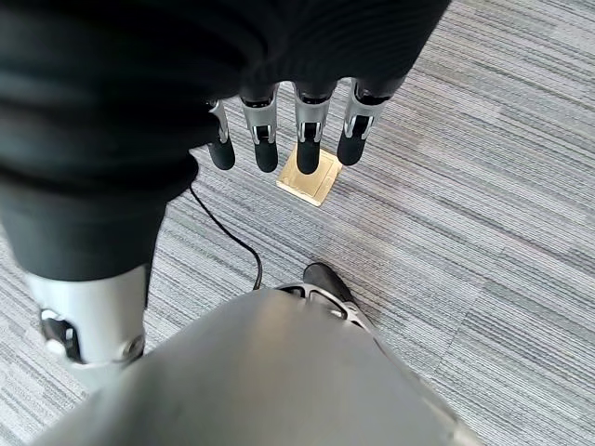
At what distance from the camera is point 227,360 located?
9.5cm

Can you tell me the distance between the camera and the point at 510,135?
532 mm

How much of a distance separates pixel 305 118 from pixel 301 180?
384 millimetres

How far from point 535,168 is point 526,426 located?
45.0 centimetres

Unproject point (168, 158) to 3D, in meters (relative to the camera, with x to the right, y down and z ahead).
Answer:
(-0.024, -0.017, 0.062)

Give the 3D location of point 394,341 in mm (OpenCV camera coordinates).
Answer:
(206, 190, 536)

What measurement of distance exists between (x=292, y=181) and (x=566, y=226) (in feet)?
1.601

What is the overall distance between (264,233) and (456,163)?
15.06 inches

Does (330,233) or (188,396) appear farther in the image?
(330,233)

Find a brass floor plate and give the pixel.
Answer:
(309, 177)

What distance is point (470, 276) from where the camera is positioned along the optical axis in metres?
0.525

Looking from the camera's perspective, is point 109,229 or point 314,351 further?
point 314,351

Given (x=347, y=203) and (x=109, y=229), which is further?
(x=347, y=203)

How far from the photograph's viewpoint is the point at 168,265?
61.1 centimetres

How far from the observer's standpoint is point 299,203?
0.577m

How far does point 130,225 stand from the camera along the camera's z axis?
0.066 m

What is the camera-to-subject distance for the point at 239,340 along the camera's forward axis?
0.345ft

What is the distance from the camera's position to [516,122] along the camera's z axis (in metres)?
0.532
